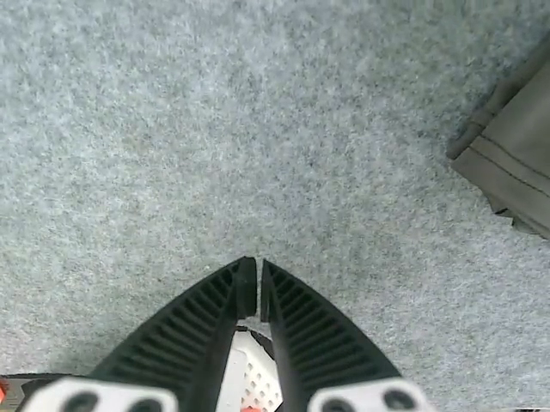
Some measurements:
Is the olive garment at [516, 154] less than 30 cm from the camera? yes
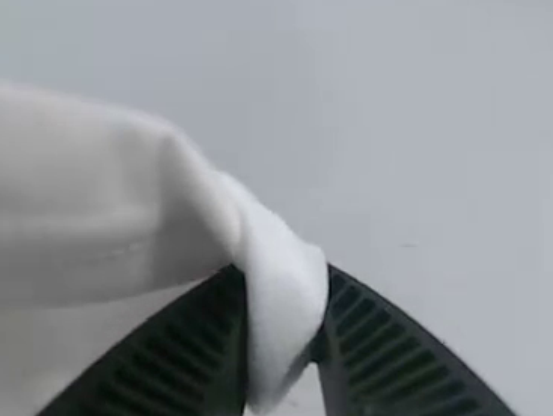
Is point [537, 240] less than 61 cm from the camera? yes
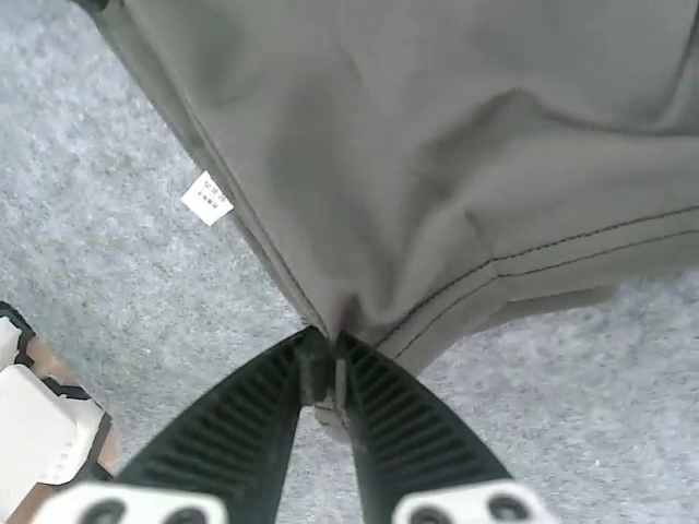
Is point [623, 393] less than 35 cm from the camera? yes
